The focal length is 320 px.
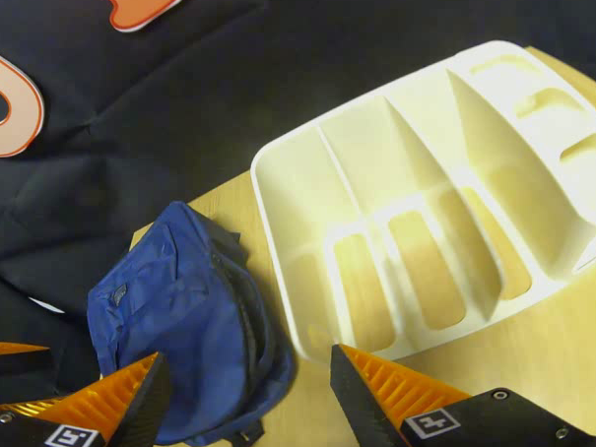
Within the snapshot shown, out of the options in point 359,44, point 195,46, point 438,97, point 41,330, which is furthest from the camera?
point 41,330

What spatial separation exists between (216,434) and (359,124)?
0.48 m

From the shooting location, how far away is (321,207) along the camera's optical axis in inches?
15.72

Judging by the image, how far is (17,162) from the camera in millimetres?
397

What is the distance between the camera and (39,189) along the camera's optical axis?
1.517 feet

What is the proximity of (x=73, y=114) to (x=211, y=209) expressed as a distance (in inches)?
13.23

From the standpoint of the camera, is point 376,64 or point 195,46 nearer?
point 195,46

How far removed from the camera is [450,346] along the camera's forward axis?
312 mm

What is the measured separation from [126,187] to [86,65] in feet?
0.97

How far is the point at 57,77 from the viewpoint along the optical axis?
311 mm

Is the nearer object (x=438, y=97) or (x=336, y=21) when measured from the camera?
(x=438, y=97)

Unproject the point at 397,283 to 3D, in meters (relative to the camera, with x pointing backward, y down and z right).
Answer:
(-0.361, 0.079, 0.121)

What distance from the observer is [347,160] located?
349 mm

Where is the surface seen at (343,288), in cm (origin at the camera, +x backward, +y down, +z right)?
(-38.6, 9.2, 5.9)

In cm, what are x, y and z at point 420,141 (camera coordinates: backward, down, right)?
(-32.4, -10.1, 13.9)

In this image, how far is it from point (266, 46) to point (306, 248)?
322 millimetres

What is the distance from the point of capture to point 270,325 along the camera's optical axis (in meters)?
0.35

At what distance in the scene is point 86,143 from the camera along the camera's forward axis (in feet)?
1.42

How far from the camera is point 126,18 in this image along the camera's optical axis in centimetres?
27.9

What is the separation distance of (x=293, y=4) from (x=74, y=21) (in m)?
0.30

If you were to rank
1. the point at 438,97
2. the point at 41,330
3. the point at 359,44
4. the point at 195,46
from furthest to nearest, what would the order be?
the point at 41,330 > the point at 359,44 > the point at 195,46 > the point at 438,97

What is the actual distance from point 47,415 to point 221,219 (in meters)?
0.53

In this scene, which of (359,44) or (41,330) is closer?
(359,44)
